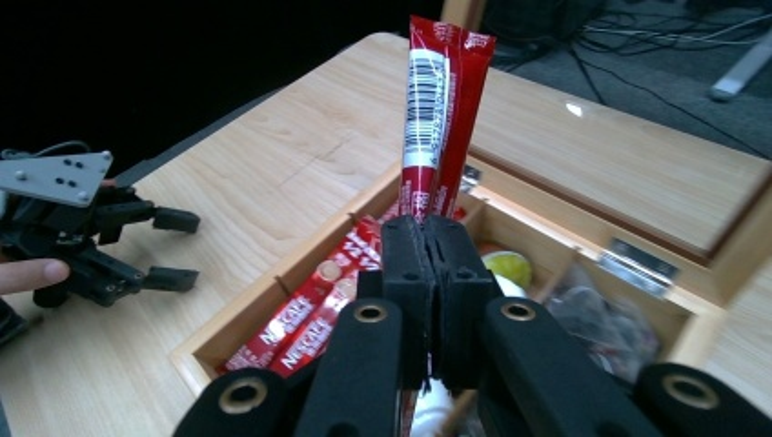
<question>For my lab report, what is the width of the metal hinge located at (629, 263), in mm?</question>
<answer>21mm.</answer>
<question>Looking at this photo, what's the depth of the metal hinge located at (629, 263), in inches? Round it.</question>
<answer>9in.</answer>
